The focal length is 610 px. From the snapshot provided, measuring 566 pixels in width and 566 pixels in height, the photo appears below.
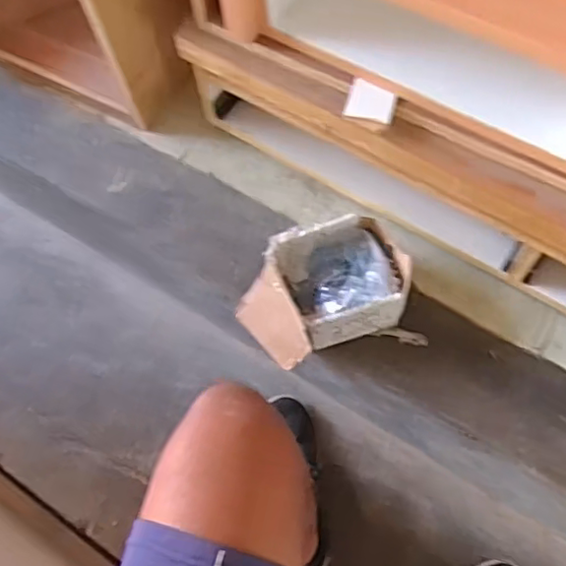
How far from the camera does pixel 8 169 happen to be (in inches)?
43.94

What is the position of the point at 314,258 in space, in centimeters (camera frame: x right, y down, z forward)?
(4.2, -3.2, 80.7)

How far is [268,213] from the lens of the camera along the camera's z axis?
935 mm

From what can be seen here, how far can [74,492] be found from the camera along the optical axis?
1.02 m

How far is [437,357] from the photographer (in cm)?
79.2

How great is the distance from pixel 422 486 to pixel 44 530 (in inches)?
25.40

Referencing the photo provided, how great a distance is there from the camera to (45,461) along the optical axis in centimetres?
102.3

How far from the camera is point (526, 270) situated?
0.79 meters

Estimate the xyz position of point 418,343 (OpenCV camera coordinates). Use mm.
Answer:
(178, 79, 801)

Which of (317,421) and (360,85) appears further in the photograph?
(317,421)

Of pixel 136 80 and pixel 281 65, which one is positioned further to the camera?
pixel 136 80

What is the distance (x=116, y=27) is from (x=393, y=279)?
516mm

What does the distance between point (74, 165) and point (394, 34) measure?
62.1 cm

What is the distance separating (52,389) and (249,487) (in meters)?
0.71

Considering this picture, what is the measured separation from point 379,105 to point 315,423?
52.4 cm

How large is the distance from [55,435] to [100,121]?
0.54 m

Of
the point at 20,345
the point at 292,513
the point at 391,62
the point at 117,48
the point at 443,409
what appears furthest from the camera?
the point at 20,345

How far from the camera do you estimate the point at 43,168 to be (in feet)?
3.57

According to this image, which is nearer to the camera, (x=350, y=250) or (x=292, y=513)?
(x=292, y=513)

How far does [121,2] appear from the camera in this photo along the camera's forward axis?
836mm

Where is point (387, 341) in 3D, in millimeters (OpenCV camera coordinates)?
(140, 78, 821)

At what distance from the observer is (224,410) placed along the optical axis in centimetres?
49.3

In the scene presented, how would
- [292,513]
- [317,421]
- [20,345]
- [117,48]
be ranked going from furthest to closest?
[20,345], [317,421], [117,48], [292,513]
